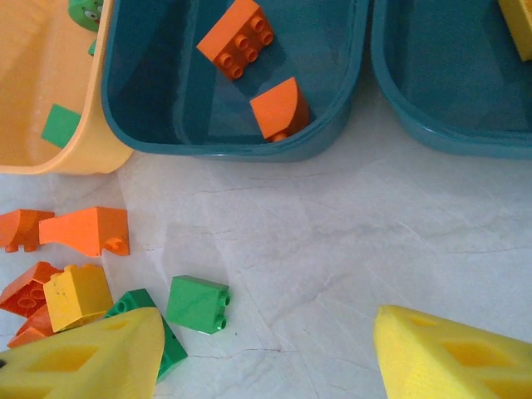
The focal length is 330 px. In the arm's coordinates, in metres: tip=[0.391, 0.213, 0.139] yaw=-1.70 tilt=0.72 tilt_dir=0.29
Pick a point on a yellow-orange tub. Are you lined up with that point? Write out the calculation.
Yellow-orange tub: at (84, 159)
Where the gripper would land if it went straight down: (332, 289)
Gap right in the picture ~ -0.165 m
Gap up in the picture ~ 0.091 m
Picture right, in the arm's axes = (cos(yaw), sin(yaw)) = (cos(-1.70), sin(-1.70)) = (-0.129, -0.992)
Picture up, in the arm's axes = (-sin(yaw), cos(yaw)) = (0.992, -0.129)
Move = gap right * picture right + gap up * picture up = -0.165 * (-0.129, -0.992) + 0.091 * (0.992, -0.129) = (0.112, 0.152) m
New position = tip + move = (0.391, 0.213) + (0.112, 0.152) = (0.503, 0.365) m
Length of the move = sqrt(0.112**2 + 0.152**2) = 0.189 m
Lined up (within 0.02 m)? 0.189 >= 0.02, so no
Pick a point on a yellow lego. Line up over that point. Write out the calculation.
Yellow lego: at (519, 25)
Where the gripper would land if it went straight down: (332, 289)
Gap right in the picture ~ 0.111 m
Gap up in the picture ~ 0.141 m
Picture right, in the arm's axes = (cos(yaw), sin(yaw)) = (cos(-1.70), sin(-1.70)) = (-0.129, -0.992)
Picture up, in the arm's axes = (-sin(yaw), cos(yaw)) = (0.992, -0.129)
Move = gap right * picture right + gap up * picture up = 0.111 * (-0.129, -0.992) + 0.141 * (0.992, -0.129) = (0.126, -0.128) m
New position = tip + move = (0.391, 0.213) + (0.126, -0.128) = (0.517, 0.085) m
Length of the move = sqrt(0.126**2 + (-0.128)**2) = 0.180 m
Lined up before moving (within 0.02 m)? 0.180 >= 0.02, so no
